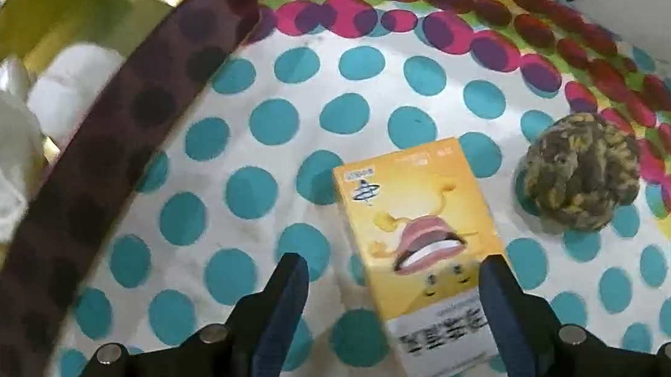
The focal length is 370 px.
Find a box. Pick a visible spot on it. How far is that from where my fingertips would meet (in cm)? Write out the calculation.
Where the fingertips would meet: at (391, 254), depth ~ 13.1 cm
Box: at (420, 222), depth ~ 12.4 cm
Forward = object depth - fingertip depth = 12.4 - 13.1 = -0.7 cm
Right of the fingertips ~ 1.0 cm
Down from the fingertips ~ -1.3 cm
Distance = sqrt(forward**2 + right**2 + down**2) = sqrt((-0.7)**2 + 1.0**2 + (-1.3)**2) = 1.8 cm
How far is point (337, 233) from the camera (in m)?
0.15
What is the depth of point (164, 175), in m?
0.15
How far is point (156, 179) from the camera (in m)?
0.15
